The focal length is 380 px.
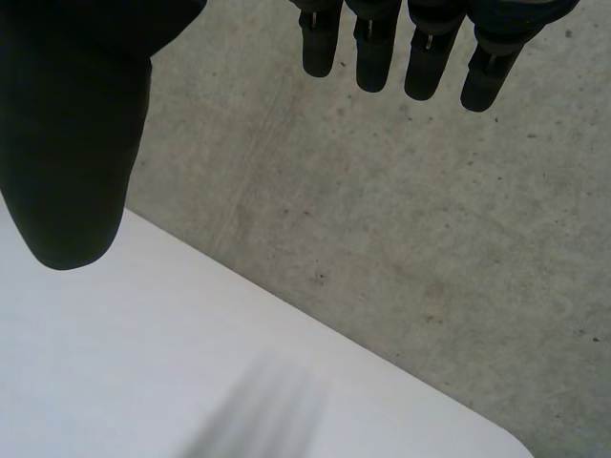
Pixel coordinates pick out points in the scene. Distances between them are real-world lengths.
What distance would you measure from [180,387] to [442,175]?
1.624ft

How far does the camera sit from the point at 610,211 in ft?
1.859

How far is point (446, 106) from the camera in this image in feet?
1.990

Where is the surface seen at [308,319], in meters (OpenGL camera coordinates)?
(0.012, -0.170, -0.688)

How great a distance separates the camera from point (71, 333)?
387mm

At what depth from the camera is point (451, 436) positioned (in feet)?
1.763

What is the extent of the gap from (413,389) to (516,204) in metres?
0.345

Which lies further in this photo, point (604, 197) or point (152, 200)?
point (152, 200)

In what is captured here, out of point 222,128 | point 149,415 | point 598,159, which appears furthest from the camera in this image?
point 222,128

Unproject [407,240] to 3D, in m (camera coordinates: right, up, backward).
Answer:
(0.180, -0.026, -0.647)

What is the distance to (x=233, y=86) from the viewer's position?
2.265 ft

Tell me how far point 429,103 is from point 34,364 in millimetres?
617

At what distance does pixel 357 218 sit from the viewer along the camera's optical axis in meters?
0.663

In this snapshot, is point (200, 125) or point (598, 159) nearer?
point (598, 159)

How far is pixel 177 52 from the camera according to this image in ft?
2.330

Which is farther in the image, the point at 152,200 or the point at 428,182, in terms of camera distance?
the point at 152,200

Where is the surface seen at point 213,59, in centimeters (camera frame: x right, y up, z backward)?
(-16.5, 30.8, -69.4)

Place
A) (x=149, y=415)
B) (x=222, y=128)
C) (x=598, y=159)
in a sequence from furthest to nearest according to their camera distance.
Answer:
(x=222, y=128) > (x=598, y=159) > (x=149, y=415)

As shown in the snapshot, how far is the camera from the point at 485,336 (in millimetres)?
633

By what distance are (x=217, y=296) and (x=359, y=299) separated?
252 mm

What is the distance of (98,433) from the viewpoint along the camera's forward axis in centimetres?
30.2

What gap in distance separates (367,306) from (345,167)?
252 mm

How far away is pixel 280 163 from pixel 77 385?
464 mm
